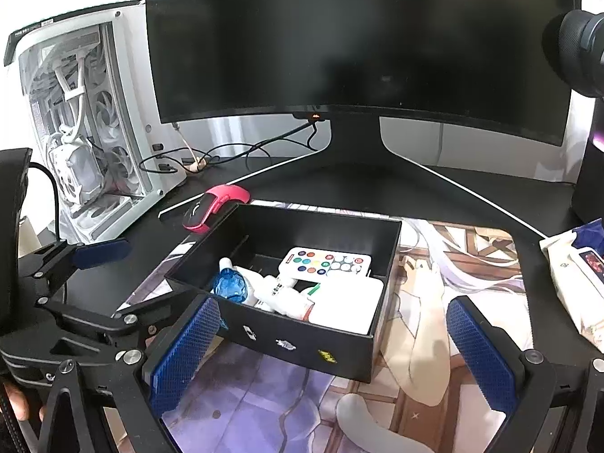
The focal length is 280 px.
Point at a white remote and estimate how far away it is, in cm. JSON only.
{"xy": [306, 264], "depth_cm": 26.3}
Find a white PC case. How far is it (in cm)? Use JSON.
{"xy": [99, 156], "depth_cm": 43.2}
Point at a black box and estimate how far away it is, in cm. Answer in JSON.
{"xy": [257, 235], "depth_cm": 29.7}
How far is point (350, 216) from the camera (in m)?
0.244
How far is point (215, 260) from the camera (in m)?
0.257
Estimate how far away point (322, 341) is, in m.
0.164
